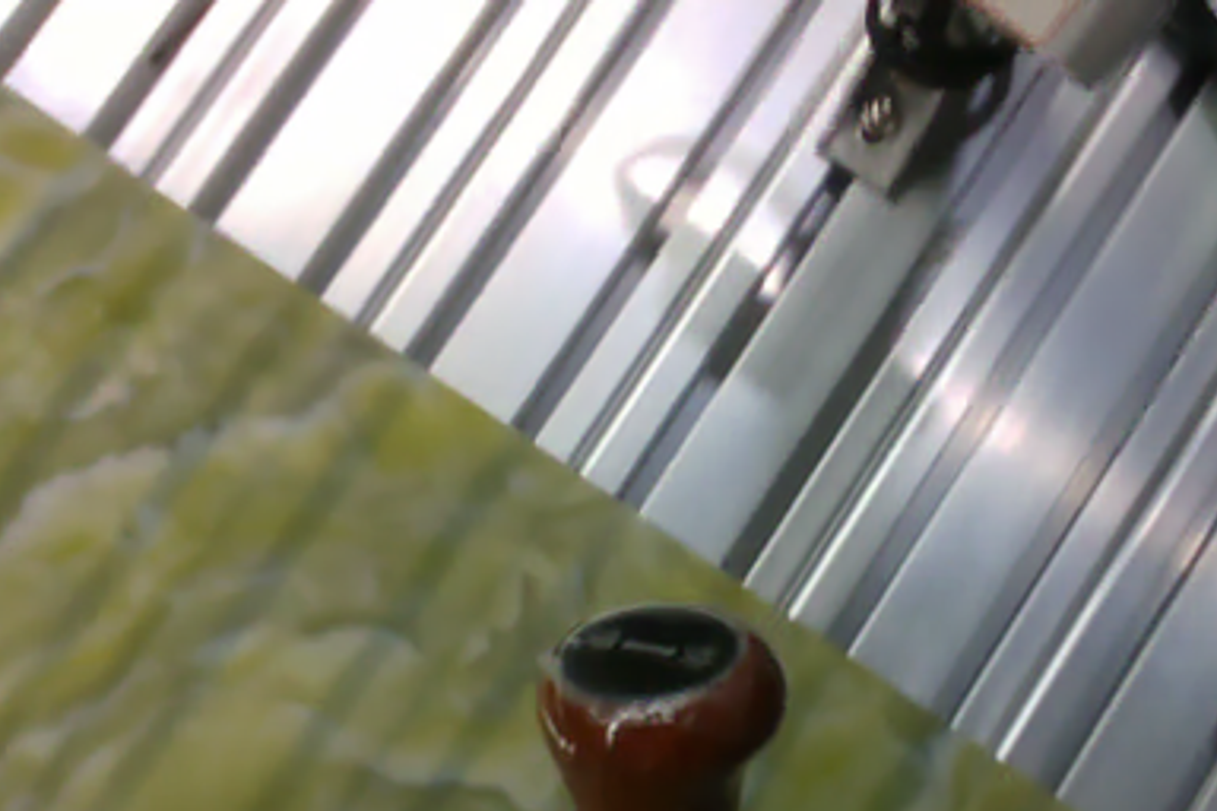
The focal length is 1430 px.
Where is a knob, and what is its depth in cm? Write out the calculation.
Location: (663, 685)
Endpoints: (552, 752), (736, 800)
Span in pixels = √((736 − 552)² + (800 − 752)²) = 190 px
Actual span ≈ 3.5 cm
Distance = focal length × actual span / span in pixels = 1430 × 3.5 / 190 = 26.3 cm
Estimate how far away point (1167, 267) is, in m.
0.469
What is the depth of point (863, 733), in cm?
44.8
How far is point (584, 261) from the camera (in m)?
0.456
